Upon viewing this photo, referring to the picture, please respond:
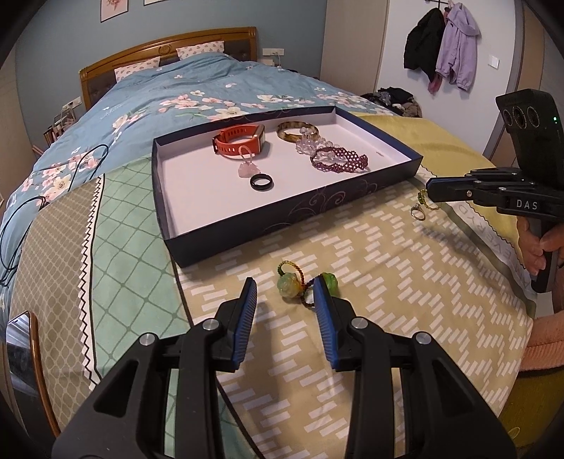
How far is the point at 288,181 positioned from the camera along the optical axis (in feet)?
0.72

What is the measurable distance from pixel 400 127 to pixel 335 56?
2309 millimetres

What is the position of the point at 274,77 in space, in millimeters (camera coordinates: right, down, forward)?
(-60, -895, 1074)

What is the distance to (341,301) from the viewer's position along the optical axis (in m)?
0.10

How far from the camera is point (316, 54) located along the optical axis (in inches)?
79.03

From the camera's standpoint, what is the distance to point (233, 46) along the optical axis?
1505 mm

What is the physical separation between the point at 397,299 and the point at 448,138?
1.696 ft

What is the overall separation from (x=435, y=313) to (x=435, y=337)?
20 millimetres

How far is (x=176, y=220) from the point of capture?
17.7 cm

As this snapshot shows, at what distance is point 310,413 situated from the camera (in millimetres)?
87

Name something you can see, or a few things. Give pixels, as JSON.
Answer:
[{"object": "ring charm", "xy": [417, 209]}]

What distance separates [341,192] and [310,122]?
202 millimetres

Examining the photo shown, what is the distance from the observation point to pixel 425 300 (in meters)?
0.14

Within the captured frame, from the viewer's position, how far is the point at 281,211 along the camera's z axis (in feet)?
0.53

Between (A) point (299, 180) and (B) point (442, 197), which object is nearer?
(B) point (442, 197)

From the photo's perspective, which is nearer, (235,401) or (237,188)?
(235,401)

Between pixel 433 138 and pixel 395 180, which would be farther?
pixel 433 138

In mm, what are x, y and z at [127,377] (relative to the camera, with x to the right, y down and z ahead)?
(-56, 53, 47)
